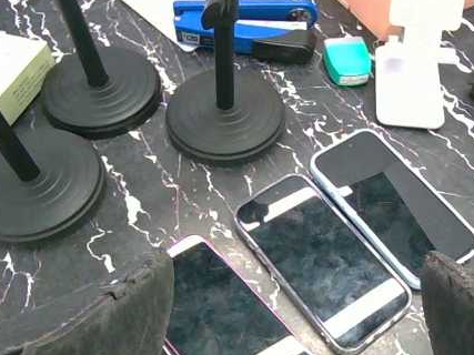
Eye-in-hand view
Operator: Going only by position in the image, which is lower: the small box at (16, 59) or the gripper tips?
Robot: In the image, the gripper tips appear lower than the small box at (16, 59).
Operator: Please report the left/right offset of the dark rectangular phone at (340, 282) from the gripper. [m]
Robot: About 0.031 m right.
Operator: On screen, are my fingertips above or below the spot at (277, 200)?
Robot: In the photo, the fingertips are below the spot at (277, 200).
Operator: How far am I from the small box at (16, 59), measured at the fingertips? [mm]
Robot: Distance is 416 mm.
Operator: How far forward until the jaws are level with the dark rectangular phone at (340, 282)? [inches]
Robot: 4.2 in forward.
